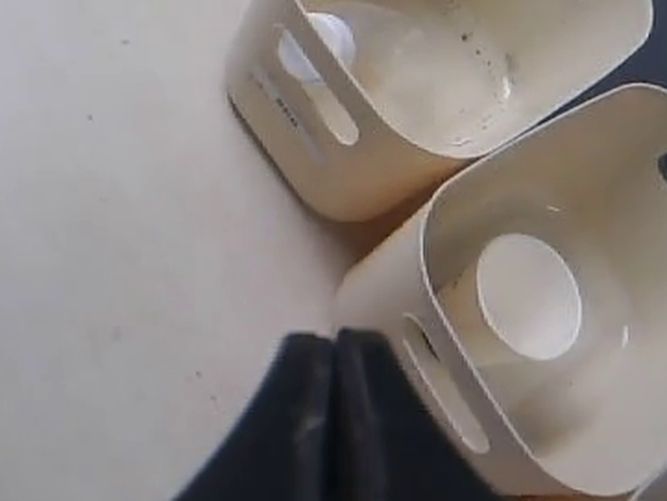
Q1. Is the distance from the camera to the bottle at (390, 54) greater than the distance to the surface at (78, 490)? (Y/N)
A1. Y

